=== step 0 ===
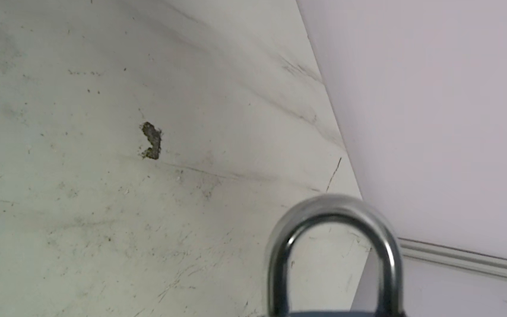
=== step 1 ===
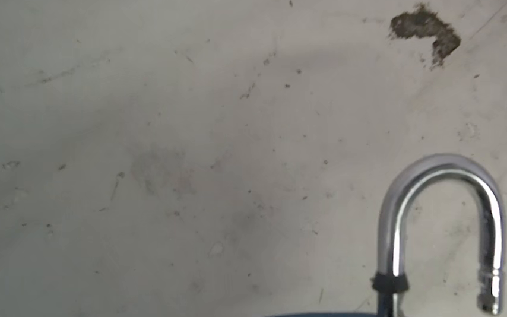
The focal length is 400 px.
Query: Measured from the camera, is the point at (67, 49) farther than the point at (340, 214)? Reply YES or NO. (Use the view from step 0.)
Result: YES
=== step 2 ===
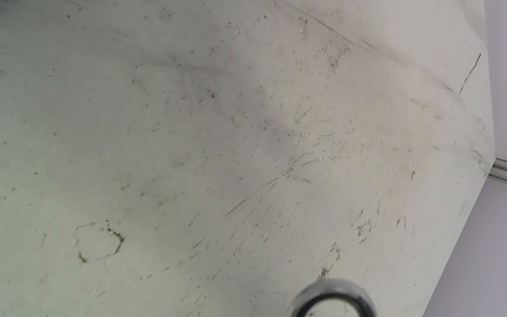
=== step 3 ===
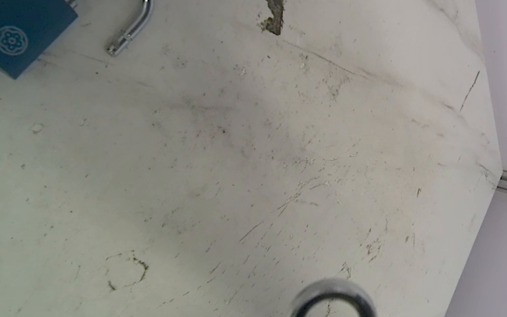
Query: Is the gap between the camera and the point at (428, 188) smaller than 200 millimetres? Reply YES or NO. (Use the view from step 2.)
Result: NO
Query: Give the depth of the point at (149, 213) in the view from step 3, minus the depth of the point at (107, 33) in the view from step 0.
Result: -90 millimetres
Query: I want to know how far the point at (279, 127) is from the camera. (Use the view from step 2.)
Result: About 279 millimetres
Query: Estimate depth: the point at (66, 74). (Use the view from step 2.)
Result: About 187 millimetres
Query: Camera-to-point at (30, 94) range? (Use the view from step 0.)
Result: About 293 millimetres
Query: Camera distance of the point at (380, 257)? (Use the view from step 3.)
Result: About 425 millimetres
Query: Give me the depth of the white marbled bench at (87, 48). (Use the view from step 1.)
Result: About 168 millimetres
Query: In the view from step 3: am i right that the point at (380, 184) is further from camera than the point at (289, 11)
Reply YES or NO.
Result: YES
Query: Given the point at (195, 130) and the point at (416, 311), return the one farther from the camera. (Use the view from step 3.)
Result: The point at (416, 311)
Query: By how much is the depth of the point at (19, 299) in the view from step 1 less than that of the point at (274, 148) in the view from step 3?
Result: 134 millimetres
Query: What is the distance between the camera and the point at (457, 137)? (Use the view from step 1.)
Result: About 156 millimetres
